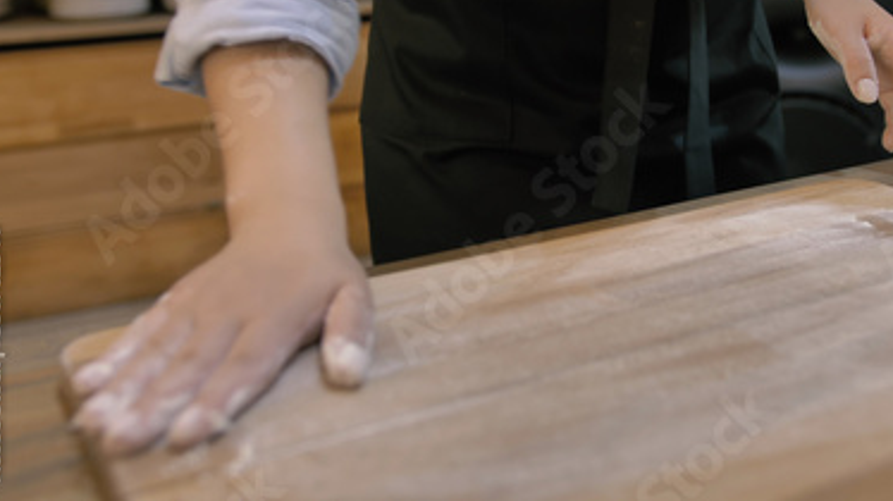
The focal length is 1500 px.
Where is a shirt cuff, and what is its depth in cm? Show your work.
Position in the image: (256, 25)
Opposite edges: (165, 36), (359, 17)
Size in the image = sqrt((359 - 165)^2 + (36 - 17)^2) = 195 px
Real size ≈ 13.0 cm
Distance from the camera = focal length * real size / size in the image = 1500 * 13.0 / 195 = 100.0 cm
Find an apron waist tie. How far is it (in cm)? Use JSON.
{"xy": [638, 34], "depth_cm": 122.7}
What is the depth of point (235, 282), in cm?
92.9
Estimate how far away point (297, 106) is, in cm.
100.5
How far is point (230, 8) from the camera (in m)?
0.988
